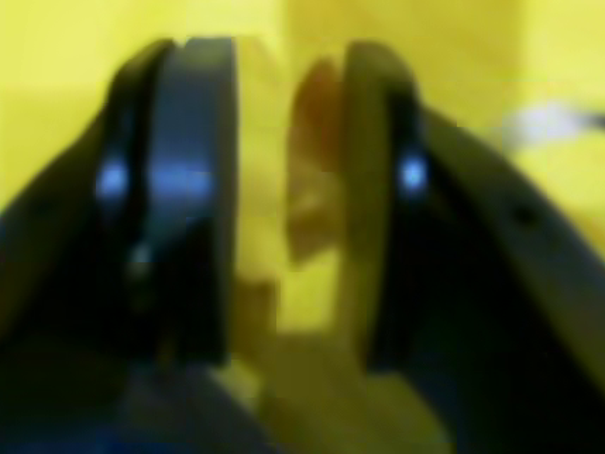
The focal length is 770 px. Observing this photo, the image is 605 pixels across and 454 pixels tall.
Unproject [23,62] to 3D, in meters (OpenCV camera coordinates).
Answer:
(-0.059, -0.035, 0.157)

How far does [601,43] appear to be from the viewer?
171mm

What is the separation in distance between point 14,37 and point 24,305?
0.103 meters

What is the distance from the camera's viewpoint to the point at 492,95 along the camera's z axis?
17.0 cm

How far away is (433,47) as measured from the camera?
0.167m

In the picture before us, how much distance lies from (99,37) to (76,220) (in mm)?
86

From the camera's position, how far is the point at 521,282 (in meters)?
0.073

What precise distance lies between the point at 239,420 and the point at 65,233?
107mm

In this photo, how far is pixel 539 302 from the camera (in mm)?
70

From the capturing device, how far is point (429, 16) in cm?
16.5

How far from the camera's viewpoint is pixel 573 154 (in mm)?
175

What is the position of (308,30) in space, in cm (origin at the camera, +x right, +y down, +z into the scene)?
(0.1, -4.3, 16.3)

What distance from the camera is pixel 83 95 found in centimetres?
16.0

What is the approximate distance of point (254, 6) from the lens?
0.527 feet

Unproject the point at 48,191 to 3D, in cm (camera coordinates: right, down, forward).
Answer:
(-3.0, -0.4, 8.9)
